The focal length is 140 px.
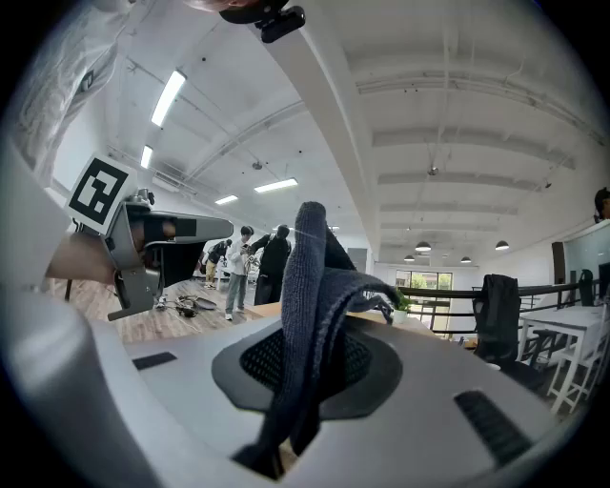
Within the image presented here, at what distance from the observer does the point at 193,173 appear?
347.7cm

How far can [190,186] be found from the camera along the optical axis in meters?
3.719

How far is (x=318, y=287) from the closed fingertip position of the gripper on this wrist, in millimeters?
36

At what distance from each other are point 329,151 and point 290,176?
1.424 metres

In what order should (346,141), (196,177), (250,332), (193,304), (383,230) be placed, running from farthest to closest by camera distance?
(383,230) > (196,177) > (193,304) > (346,141) > (250,332)

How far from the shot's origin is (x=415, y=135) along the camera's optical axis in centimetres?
187.8

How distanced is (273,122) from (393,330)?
2.964 m

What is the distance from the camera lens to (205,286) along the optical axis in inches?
148.24

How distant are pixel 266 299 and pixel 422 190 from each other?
4.540m

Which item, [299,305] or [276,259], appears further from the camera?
[276,259]

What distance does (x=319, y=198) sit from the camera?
4.841 metres

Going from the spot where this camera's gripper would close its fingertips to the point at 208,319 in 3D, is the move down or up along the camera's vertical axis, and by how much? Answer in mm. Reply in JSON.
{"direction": "down", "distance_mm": 1174}

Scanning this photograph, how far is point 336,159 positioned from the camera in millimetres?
1318

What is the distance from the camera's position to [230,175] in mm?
3873

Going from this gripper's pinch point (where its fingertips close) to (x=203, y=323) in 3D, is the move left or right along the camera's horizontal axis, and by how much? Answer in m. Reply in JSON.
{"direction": "left", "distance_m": 1.534}

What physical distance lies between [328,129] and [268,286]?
2158 millimetres

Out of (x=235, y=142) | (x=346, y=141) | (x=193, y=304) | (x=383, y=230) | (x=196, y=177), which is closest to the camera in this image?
(x=346, y=141)

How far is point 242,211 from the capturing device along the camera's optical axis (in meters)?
5.937

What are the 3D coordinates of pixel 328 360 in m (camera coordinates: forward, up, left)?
(0.074, -0.073, -0.012)

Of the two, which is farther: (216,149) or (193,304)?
(216,149)

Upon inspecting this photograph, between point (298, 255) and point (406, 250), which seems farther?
point (406, 250)

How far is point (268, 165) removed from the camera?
3438mm

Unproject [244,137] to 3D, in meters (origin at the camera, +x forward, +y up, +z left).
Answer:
(2.386, 2.092, 1.270)

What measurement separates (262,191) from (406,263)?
6.266 metres

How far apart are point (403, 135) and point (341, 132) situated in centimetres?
201.0

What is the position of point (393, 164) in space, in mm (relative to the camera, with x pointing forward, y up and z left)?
(2790, 1778, -1943)

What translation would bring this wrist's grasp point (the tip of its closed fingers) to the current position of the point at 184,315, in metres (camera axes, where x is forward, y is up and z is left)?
(1.569, -1.082, 1.891)
